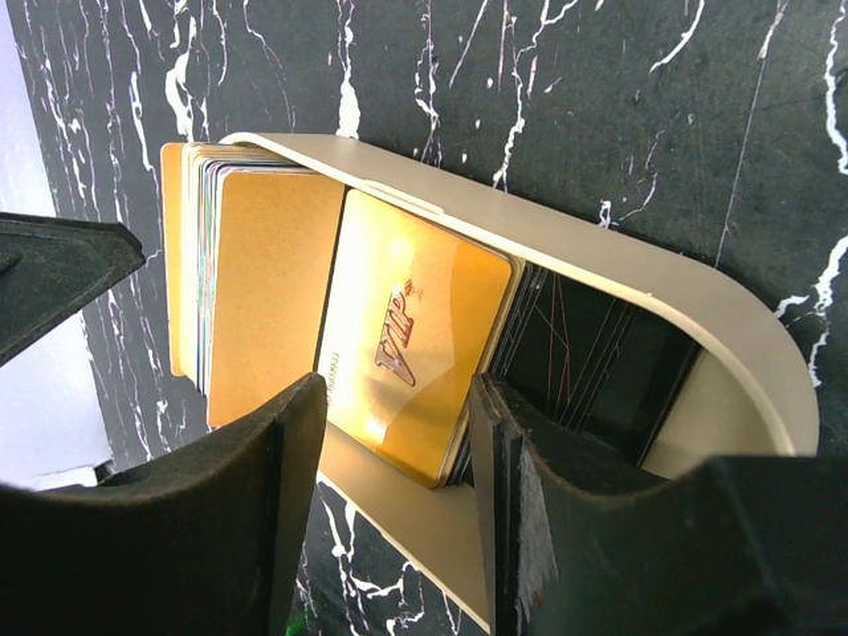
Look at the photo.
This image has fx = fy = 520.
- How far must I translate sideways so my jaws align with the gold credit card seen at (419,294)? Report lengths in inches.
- right: 0.3 inches
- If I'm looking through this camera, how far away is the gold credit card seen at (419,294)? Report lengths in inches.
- roughly 5.8 inches
